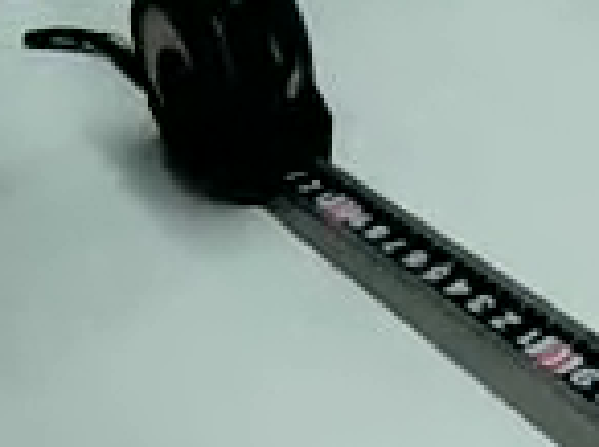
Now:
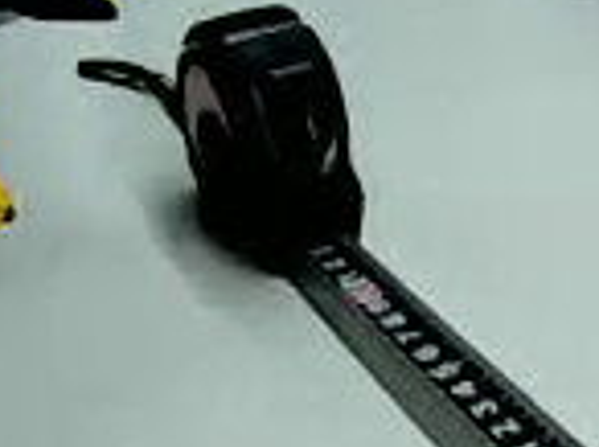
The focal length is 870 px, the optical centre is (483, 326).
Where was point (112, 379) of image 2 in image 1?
[96, 321]
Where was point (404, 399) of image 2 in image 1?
[399, 307]
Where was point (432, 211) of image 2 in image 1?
[400, 129]
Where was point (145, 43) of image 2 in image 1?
[92, 4]
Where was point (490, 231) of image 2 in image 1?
[460, 142]
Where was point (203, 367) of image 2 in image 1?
[187, 298]
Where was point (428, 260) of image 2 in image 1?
[408, 176]
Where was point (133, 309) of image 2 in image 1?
[108, 253]
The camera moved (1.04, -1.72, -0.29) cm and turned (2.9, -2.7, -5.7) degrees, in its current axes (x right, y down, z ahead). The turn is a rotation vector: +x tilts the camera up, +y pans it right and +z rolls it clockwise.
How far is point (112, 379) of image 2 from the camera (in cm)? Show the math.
Match in image 1: (96, 321)
Lens distortion: too large to triangulate
Estimated depth ≈ 26.6 cm
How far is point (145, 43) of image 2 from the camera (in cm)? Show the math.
Match in image 1: (92, 4)
Lens distortion: too large to triangulate
Estimated depth ≈ 50.1 cm
